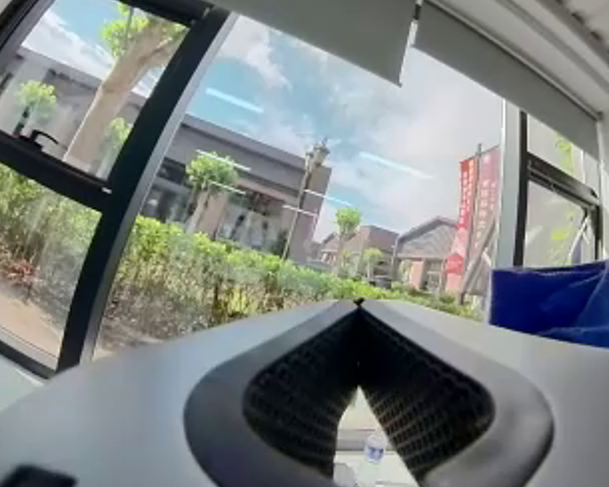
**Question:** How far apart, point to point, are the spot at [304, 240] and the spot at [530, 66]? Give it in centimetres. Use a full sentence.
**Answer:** As the crow flies, the spot at [304, 240] to the spot at [530, 66] is 177.4 centimetres.

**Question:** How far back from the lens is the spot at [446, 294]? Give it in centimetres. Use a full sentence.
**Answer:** The spot at [446, 294] has a depth from the camera of 138.8 centimetres.

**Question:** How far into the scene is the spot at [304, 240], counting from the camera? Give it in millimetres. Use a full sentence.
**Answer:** From where the picture was taken, the spot at [304, 240] is about 1181 millimetres away.

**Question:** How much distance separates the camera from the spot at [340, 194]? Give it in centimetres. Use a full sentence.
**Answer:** In this image, the depth of the spot at [340, 194] is roughly 120.0 centimetres.

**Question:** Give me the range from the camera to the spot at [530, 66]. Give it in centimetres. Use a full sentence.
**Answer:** The spot at [530, 66] lies at roughly 134.1 centimetres from the camera.

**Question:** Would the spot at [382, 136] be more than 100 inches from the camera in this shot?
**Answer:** Nope.

